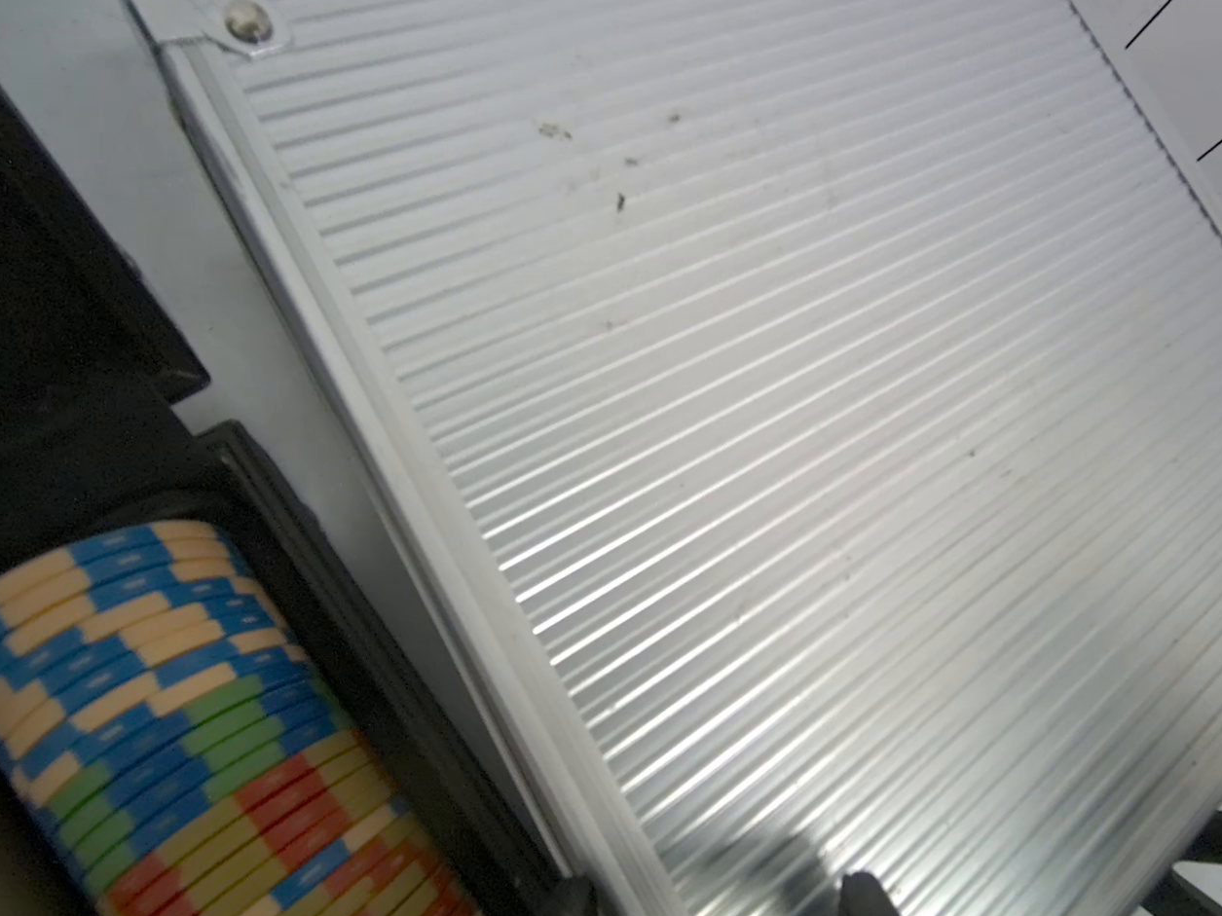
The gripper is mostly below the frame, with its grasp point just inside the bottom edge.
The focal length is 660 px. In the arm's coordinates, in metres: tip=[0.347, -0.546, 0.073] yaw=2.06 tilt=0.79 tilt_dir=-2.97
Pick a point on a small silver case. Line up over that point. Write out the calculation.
Small silver case: pixel (793, 431)
Spot straight below the gripper: (690, 899)
Offset right in the picture: about 0.013 m
Offset up in the picture: about 0.065 m
Picture right, in the arm's axes = (cos(yaw), sin(yaw)) = (cos(2.06), sin(2.06)) = (-0.470, 0.883)
Picture up, in the arm's axes = (-sin(yaw), cos(yaw)) = (-0.883, -0.470)
Move = offset right * picture right + offset up * picture up = 0.013 * (-0.470, 0.883) + 0.065 * (-0.883, -0.470) = (-0.064, -0.019) m
Goal = tip + move = (0.347, -0.546) + (-0.064, -0.019) = (0.283, -0.565) m
Distance to move = sqrt((-0.064)^2 + (-0.019)^2) = 0.067 m
Lined up already (within 0.02 m)? 0.067 >= 0.02, so no
